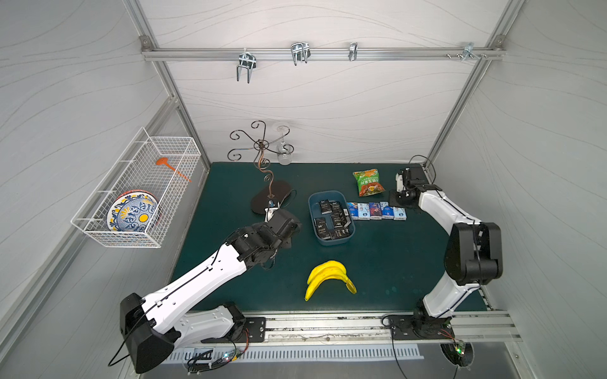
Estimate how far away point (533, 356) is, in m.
0.709
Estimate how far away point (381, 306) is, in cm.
79.6
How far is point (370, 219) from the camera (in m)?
1.016
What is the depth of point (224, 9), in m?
0.746
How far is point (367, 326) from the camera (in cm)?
77.0
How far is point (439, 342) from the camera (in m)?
0.730
